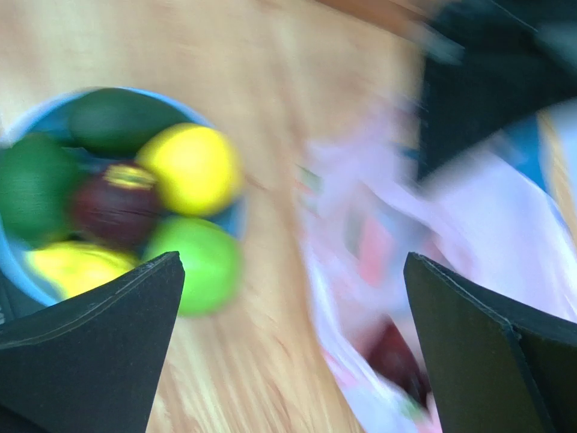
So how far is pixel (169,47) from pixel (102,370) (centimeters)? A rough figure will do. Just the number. 36
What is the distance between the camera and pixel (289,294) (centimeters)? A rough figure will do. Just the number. 41
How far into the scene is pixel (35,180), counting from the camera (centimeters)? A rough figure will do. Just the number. 28
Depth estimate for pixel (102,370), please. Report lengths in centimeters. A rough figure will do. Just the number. 9
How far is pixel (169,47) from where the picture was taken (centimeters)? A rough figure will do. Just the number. 38
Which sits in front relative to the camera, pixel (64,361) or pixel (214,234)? pixel (64,361)
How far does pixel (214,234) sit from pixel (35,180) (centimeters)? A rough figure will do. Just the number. 13
